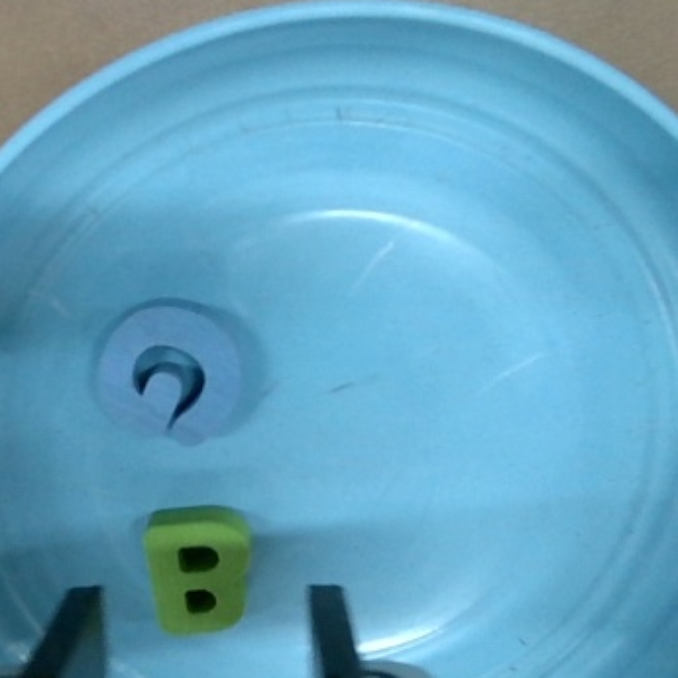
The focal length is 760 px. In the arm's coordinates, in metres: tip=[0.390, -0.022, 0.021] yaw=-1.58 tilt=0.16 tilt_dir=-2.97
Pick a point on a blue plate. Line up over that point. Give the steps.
Blue plate: at (496, 297)
Going straight down, the gripper lands at: (205, 584)
Error right in the picture ≈ 0.066 m
Error up in the picture ≈ 0.067 m
Picture right, in the arm's axes = (cos(yaw), sin(yaw)) = (cos(-1.58), sin(-1.58)) = (-0.009, -1.000)
Picture up, in the arm's axes = (-sin(yaw), cos(yaw)) = (1.000, -0.009)
Move = error right · picture right + error up · picture up = 0.066 · (-0.009, -1.000) + 0.067 · (1.000, -0.009) = (0.066, -0.067) m
Goal = tip + move = (0.390, -0.022) + (0.066, -0.067) = (0.456, -0.089) m
Distance to move = √(0.066² + (-0.067)²) = 0.094 m
Already lined up (within 0.02 m)? 0.094 ≥ 0.02, so no
